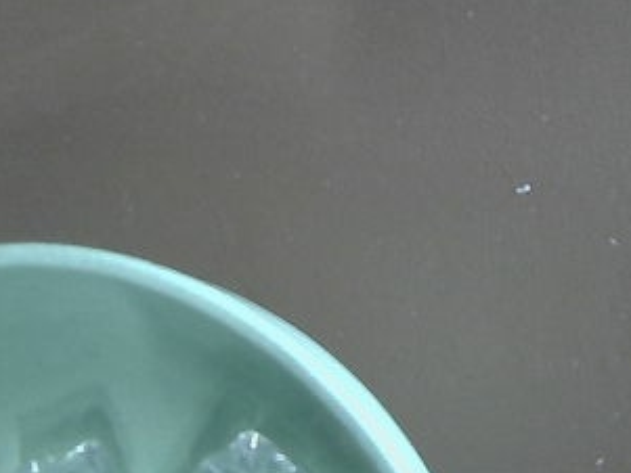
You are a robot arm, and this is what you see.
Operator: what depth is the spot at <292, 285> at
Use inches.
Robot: 8.1 inches.
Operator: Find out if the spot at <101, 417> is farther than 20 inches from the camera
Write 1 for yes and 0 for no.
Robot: 0
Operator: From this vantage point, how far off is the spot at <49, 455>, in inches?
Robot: 7.9 inches.
